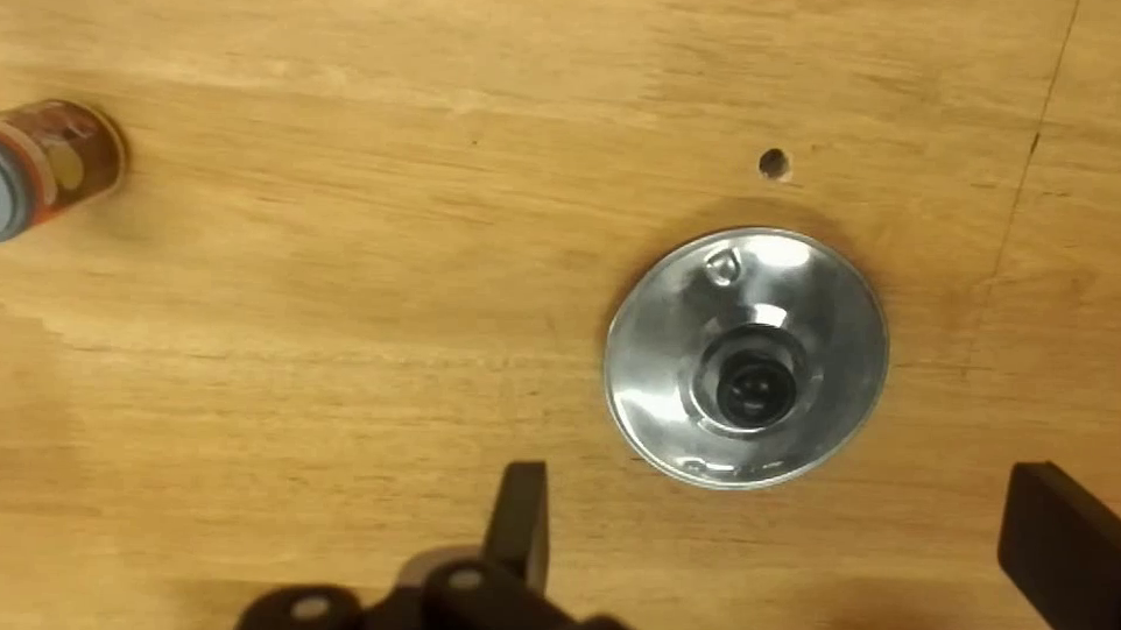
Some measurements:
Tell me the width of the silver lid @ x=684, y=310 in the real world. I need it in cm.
9.4 cm
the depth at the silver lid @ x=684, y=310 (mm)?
271 mm
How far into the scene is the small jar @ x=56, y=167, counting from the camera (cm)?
21.7 cm
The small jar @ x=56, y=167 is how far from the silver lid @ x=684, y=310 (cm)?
17.4 cm
